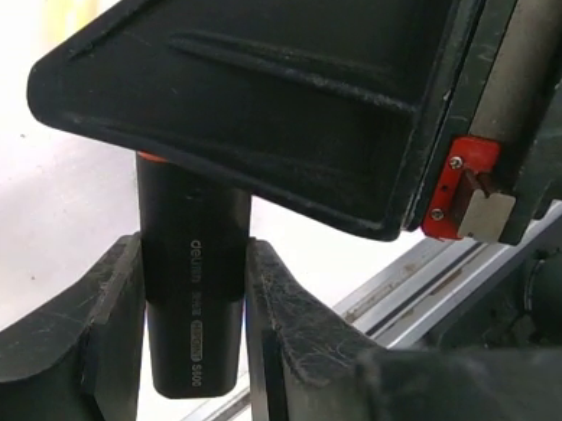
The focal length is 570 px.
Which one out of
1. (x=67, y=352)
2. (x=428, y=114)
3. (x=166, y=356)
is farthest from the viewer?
(x=166, y=356)

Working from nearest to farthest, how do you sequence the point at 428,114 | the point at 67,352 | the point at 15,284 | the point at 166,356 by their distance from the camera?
the point at 67,352, the point at 428,114, the point at 166,356, the point at 15,284

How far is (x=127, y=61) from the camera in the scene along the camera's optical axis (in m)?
0.11

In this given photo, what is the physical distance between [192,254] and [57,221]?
0.15 m

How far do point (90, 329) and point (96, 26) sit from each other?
2.29 inches

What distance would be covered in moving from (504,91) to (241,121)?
0.05m

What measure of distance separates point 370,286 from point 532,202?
254 mm

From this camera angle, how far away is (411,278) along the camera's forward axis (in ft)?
1.19

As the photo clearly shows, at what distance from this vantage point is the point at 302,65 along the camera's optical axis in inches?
4.06

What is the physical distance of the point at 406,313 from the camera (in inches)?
14.23

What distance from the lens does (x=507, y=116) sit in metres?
0.10

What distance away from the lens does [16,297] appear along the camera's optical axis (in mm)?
246

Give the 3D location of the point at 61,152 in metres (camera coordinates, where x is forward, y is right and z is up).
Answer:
(0.257, -0.104, 0.028)

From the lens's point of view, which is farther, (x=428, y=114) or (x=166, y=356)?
(x=166, y=356)

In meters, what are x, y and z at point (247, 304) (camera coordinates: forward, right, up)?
(0.134, -0.008, -0.022)

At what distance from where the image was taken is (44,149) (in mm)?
253

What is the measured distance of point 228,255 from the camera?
5.42 inches

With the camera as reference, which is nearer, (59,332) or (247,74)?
(59,332)

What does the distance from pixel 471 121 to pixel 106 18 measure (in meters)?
0.07

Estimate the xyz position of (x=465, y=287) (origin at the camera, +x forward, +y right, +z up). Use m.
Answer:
(0.381, 0.118, -0.049)

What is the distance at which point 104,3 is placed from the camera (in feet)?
0.88

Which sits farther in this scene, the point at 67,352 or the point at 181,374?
the point at 181,374
